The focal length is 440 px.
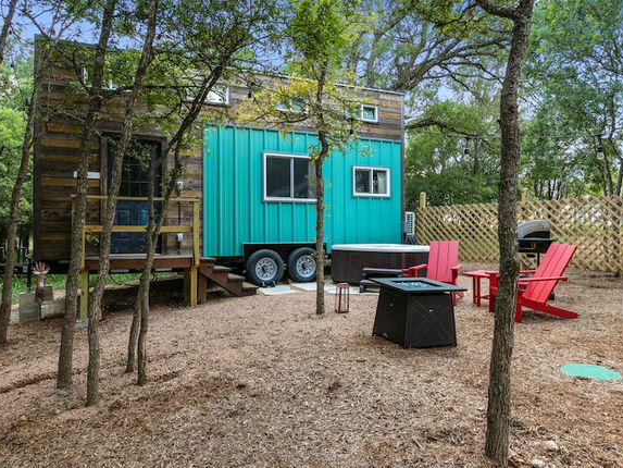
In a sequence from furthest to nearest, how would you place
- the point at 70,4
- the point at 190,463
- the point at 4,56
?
the point at 4,56 → the point at 70,4 → the point at 190,463

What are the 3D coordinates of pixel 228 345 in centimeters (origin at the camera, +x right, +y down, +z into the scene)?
(-74, 99, 381)

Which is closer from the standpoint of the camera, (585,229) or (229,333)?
(229,333)

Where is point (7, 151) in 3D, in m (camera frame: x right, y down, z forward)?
(-8.02, -2.16, 10.93)

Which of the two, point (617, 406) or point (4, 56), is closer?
point (617, 406)

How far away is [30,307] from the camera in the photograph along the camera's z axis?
5549mm

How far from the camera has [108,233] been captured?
2.66 meters

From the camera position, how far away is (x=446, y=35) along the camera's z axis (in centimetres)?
264

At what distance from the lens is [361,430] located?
214 cm

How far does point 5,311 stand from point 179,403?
316cm

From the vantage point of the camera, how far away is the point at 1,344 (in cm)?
443

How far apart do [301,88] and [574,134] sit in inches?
298

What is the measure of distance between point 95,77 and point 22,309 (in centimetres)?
387

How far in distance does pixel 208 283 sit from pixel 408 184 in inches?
422

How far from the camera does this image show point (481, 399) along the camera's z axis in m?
2.47

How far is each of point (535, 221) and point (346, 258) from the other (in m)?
3.15

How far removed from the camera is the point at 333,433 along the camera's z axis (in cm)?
211

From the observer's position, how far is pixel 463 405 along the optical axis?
2.40 m

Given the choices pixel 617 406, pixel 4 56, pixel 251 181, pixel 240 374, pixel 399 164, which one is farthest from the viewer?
pixel 399 164

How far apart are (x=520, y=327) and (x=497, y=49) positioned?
508 inches

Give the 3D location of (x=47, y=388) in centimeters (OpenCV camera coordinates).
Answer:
(-190, 111, 301)

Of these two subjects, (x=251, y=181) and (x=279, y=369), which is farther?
(x=251, y=181)

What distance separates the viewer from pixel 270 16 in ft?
10.9
